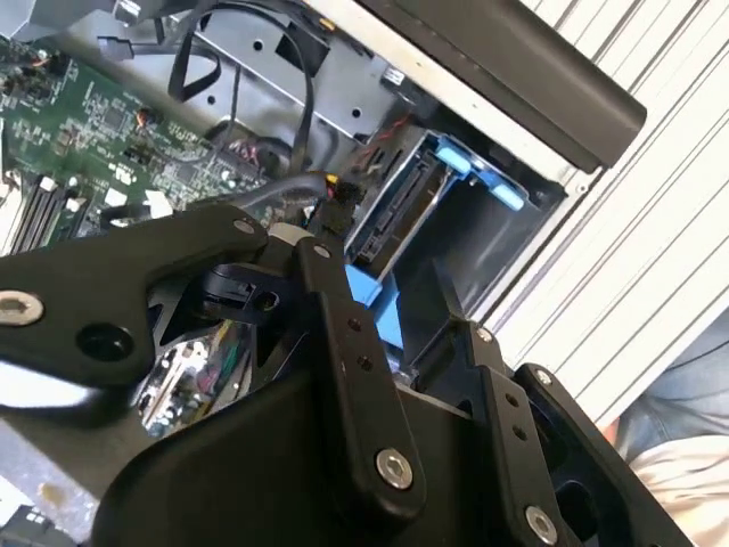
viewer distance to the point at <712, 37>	33.5 centimetres
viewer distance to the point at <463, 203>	30.5 centimetres
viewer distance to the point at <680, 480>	63.7 centimetres
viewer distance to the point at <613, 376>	44.6 centimetres
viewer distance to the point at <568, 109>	18.3 centimetres
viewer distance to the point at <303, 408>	7.6 centimetres
